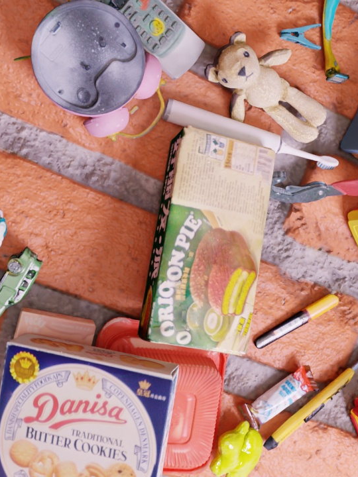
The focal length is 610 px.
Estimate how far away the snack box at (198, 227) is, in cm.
68.5
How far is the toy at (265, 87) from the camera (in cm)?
71.0
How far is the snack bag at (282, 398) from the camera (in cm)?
77.5
